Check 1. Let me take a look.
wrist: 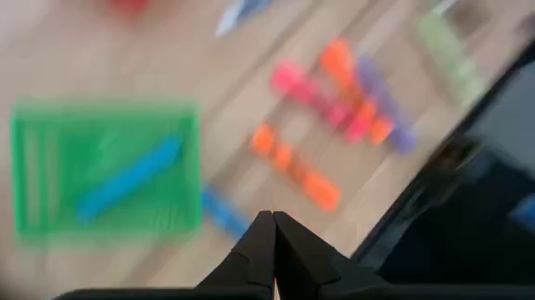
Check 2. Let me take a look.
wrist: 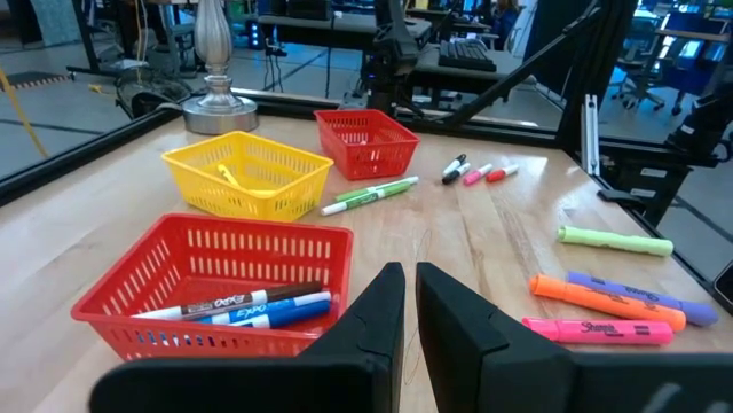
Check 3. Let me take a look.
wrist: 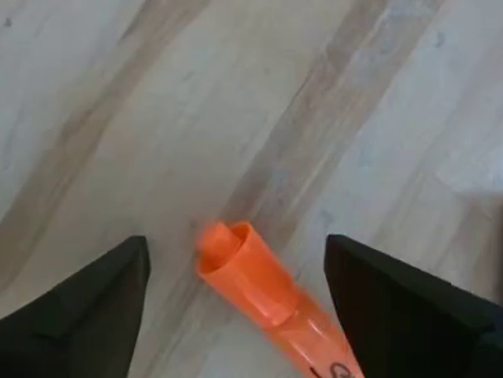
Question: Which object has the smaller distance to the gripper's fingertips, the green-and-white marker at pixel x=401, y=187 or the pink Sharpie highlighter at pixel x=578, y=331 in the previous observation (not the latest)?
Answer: pink Sharpie highlighter

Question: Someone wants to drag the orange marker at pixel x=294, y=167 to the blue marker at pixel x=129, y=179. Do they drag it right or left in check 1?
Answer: left

